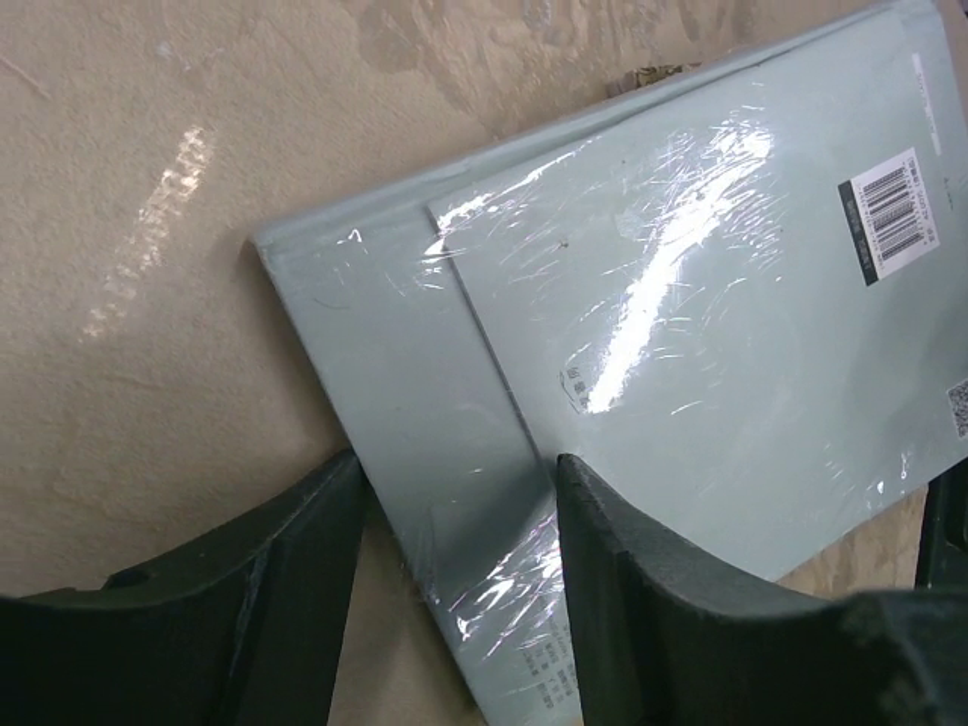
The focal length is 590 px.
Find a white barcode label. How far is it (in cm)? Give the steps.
Location: (885, 200)
Endpoints: (875, 167), (905, 265)
Size in pixels = sqrt((905 - 875)^2 + (265 - 167)^2) = 102 px
Physical size ≈ 3.2 cm
Depth = focal length * physical size / size in pixels = 590 * 3.2 / 102 = 18.5 cm
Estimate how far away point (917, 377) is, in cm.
18.9
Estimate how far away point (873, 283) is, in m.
0.179
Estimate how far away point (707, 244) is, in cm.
16.0
